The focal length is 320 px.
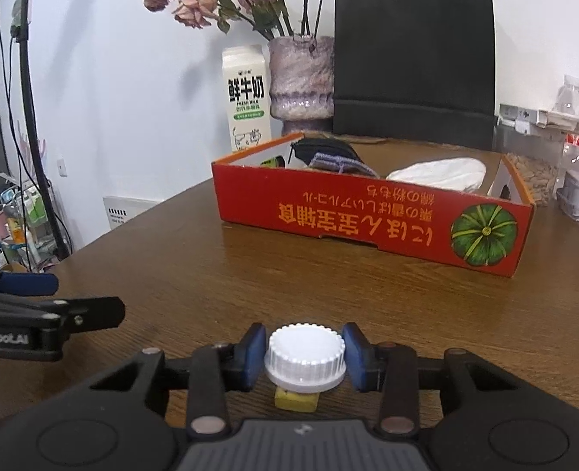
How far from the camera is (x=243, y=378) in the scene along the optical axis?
88 millimetres

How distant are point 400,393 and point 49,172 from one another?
5.981 ft

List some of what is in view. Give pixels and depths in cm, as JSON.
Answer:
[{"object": "white ribbed cap", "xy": [304, 358], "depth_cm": 11.4}, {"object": "red cardboard box", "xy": [368, 219], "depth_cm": 28.6}, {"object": "small yellow bottle", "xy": [297, 400], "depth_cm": 14.3}]

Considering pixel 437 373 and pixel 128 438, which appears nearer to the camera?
pixel 128 438

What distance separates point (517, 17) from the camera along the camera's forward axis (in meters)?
0.356

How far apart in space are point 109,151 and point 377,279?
1.085 m

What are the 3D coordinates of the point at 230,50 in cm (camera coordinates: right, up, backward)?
(-10.6, 32.8, -49.6)

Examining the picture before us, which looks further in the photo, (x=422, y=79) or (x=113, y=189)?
(x=113, y=189)

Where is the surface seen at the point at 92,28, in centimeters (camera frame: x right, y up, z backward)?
(-70.4, 74.0, -80.3)

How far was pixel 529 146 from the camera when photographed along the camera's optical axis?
362 mm

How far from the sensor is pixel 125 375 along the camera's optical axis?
7.4 centimetres

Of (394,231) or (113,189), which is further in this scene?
(113,189)

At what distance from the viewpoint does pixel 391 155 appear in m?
0.468

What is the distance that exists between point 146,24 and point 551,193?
3.401 feet

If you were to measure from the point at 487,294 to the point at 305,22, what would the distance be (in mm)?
466

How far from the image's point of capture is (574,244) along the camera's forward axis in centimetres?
28.3

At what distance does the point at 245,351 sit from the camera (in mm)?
101

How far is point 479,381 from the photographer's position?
7.0 centimetres
